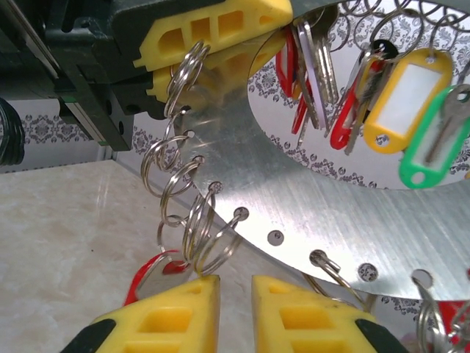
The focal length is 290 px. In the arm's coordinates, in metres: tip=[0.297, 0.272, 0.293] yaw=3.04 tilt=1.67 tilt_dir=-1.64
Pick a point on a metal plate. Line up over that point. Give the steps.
Metal plate: pixel (237, 158)
Where the gripper would land: (237, 288)
Error right in the image ≈ -0.012 m
Error up in the image ≈ 0.013 m
Image right, in the arm's axes = (cos(yaw), sin(yaw)) = (cos(3.04), sin(3.04)) = (-0.995, 0.101)
Image up, in the arm's axes = (-sin(yaw), cos(yaw)) = (-0.101, -0.995)
Move = error right × image right + error up × image up = -0.012 × (-0.995, 0.101) + 0.013 × (-0.101, -0.995) = (0.011, -0.014) m
Target = tip + move = (0.297, 0.272) + (0.011, -0.014) = (0.308, 0.258) m
Distance to move = √(0.011² + (-0.014)²) = 0.018 m
Lined up before the move (within 0.02 m)? 0.018 < 0.02, so yes
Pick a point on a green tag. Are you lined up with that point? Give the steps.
Green tag: pixel (418, 174)
Where the gripper would land: (237, 288)
Error right in the image ≈ 0.074 m
Error up in the image ≈ 0.050 m
Image right, in the arm's axes = (cos(yaw), sin(yaw)) = (cos(3.04), sin(3.04)) = (-0.995, 0.101)
Image up, in the arm's axes = (-sin(yaw), cos(yaw)) = (-0.101, -0.995)
Move = error right × image right + error up × image up = 0.074 × (-0.995, 0.101) + 0.050 × (-0.101, -0.995) = (-0.079, -0.042) m
Target = tip + move = (0.297, 0.272) + (-0.079, -0.042) = (0.218, 0.230) m
Distance to move = √((-0.079)² + (-0.042)²) = 0.089 m
Lined up (within 0.02 m)? 0.089 ≥ 0.02, so no
